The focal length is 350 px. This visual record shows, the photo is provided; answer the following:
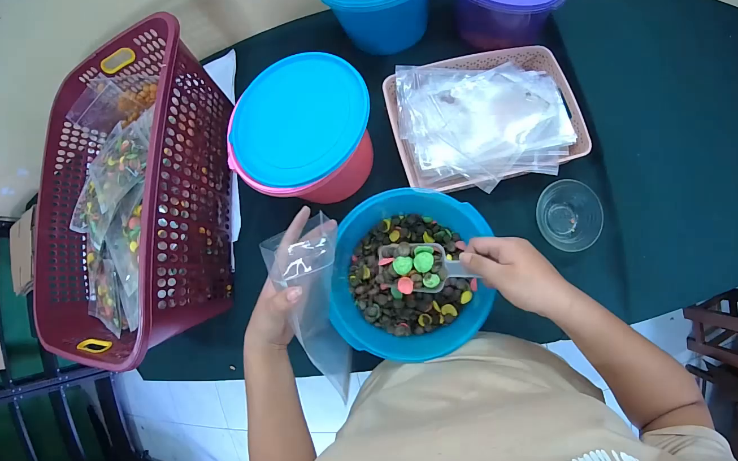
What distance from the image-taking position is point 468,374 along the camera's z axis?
13.01 inches

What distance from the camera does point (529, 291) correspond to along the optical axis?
30.2 centimetres

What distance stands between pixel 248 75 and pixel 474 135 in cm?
53.4

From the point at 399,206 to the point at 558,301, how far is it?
308 millimetres

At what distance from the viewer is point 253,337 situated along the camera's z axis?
36.6 cm

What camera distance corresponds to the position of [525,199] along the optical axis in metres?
0.566

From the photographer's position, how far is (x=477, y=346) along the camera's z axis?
393 millimetres

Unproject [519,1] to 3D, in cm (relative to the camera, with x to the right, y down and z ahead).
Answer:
(22.4, -37.6, 42.8)

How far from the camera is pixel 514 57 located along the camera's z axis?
1.802 feet

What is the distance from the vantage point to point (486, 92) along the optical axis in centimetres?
55.8

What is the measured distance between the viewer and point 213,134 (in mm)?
586

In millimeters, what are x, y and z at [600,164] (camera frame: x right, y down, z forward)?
(412, -129, 519)

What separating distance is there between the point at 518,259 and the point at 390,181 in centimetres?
39.7

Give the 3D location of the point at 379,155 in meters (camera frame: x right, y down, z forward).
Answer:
(0.018, -0.149, 0.682)

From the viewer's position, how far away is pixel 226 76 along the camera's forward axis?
0.733 meters
